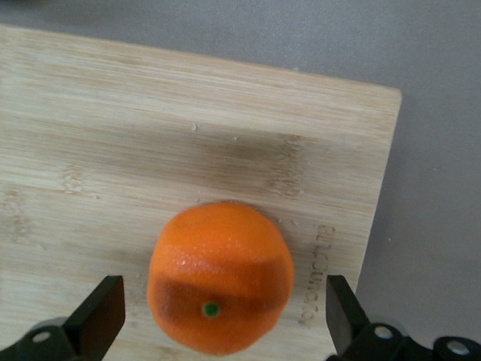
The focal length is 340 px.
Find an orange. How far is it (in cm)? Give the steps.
Position in the image: (222, 277)
Edge pixels: (153, 249), (286, 305)
Apparent span = √((286 - 153)² + (305 - 249)²) = 144 px
Real span ≈ 7.0 cm
Depth = focal length · real span / apparent span = 340 · 7.0 / 144 = 16.5 cm
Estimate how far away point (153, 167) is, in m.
0.198
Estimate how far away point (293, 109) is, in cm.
19.1
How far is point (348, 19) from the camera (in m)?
0.194
